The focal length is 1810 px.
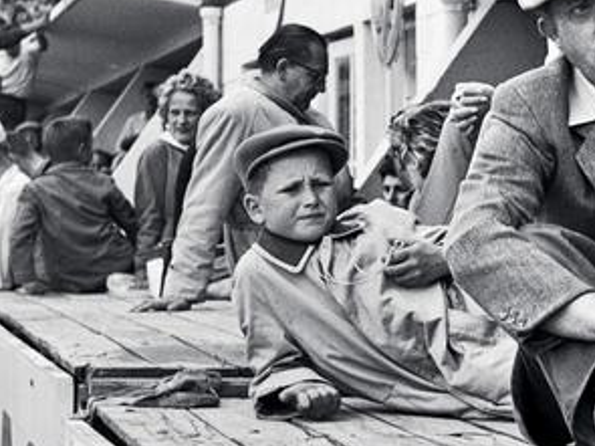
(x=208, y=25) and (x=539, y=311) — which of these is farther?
(x=208, y=25)

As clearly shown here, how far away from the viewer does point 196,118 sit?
867cm

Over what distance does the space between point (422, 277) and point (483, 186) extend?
1.28 metres

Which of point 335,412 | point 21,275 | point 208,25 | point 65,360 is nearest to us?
point 335,412

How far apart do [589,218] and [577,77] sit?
255mm

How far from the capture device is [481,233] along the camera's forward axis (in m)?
3.05

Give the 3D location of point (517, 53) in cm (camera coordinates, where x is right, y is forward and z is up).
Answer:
(101, 829, 78)

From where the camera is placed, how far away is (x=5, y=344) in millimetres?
6147

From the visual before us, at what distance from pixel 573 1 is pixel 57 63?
22.2 metres

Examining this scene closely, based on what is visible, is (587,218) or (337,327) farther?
(337,327)

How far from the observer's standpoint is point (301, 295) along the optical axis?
4.30 metres

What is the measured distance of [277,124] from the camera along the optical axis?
678cm

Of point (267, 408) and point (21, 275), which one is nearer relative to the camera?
point (267, 408)

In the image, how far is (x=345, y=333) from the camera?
4316 mm

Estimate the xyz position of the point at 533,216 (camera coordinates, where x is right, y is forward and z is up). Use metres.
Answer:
(0.41, 3.12, 0.01)

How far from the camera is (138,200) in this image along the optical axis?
8967mm

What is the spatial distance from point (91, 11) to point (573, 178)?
17.0m

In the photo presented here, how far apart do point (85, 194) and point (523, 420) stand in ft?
19.1

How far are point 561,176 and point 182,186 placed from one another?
507 cm

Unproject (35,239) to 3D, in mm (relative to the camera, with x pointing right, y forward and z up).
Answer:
(-1267, 8881, -77)

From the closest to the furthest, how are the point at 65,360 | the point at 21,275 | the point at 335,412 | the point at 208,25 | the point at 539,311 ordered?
the point at 539,311 → the point at 335,412 → the point at 65,360 → the point at 21,275 → the point at 208,25

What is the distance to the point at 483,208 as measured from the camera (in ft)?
10.1

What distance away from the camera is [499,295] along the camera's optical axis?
300 centimetres
